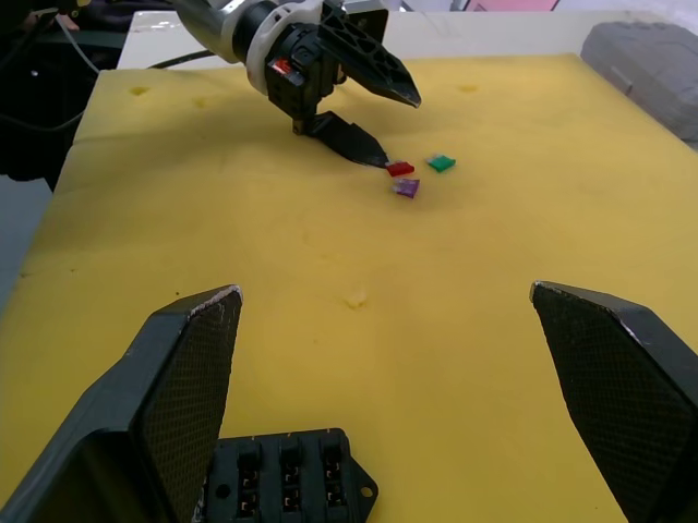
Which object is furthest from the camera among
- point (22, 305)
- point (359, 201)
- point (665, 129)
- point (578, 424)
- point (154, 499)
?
point (665, 129)

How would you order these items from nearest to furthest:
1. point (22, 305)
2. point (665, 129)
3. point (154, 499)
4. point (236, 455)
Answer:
1. point (154, 499)
2. point (236, 455)
3. point (22, 305)
4. point (665, 129)

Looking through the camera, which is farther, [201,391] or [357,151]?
[357,151]

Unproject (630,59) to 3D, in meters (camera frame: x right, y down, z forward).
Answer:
(0.321, -0.236, 0.501)

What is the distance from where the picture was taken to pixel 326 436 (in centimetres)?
17.3

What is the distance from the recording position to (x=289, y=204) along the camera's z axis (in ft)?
0.979

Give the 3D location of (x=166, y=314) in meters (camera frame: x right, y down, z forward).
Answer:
(-0.032, 0.009, 0.075)

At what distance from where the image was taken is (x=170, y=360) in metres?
0.065

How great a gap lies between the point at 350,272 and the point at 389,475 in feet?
0.374

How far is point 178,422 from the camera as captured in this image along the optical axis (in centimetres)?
6.7

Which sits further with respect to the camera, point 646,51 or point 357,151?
point 646,51

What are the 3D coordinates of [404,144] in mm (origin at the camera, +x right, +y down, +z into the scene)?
(43, -99, 363)

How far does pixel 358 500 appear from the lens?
6.29 inches

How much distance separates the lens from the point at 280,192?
12.04 inches

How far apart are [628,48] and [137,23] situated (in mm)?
585

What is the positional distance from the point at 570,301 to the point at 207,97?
38.0cm

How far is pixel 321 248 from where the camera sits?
0.272 metres

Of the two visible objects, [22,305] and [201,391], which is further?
[22,305]

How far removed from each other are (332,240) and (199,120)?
177 millimetres

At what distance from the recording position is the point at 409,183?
32.3cm

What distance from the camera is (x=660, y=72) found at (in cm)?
47.4
